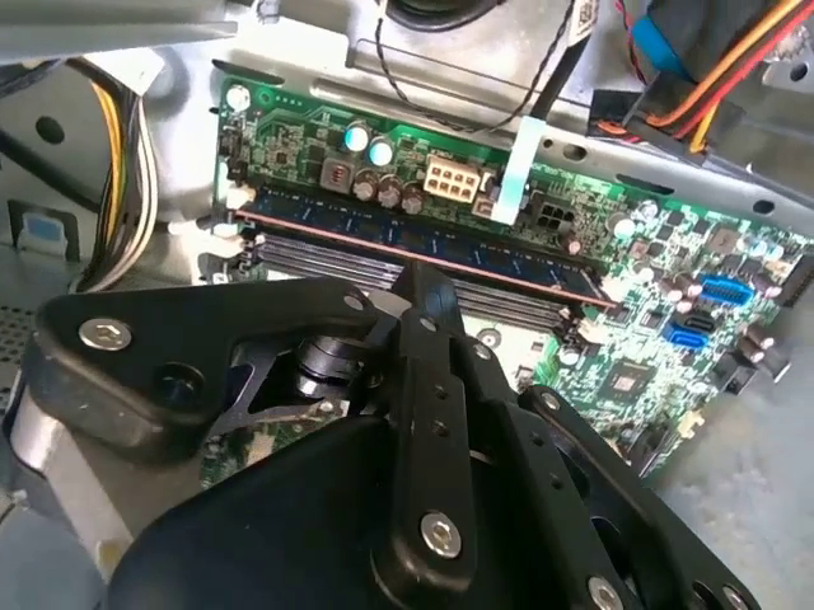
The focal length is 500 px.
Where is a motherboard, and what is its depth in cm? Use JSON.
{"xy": [631, 299], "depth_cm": 21.7}
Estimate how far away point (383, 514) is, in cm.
6.5
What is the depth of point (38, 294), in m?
0.193
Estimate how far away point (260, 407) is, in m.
0.099
